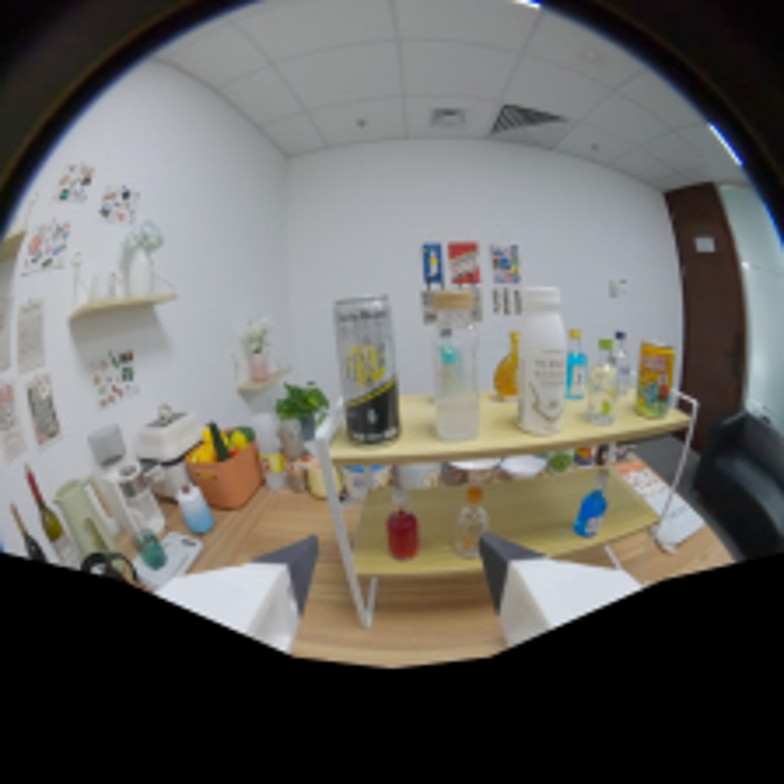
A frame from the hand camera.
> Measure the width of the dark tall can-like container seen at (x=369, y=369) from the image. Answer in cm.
About 4.9 centimeters.
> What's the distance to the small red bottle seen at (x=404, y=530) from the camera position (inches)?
About 13.3 inches.
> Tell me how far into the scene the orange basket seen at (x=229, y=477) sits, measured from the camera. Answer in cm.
About 66.9 centimeters.
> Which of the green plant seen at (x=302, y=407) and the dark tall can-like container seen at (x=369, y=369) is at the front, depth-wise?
The dark tall can-like container.
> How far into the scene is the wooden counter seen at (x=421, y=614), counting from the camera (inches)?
About 15.9 inches.
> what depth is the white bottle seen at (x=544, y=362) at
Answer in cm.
About 26.7 centimeters.
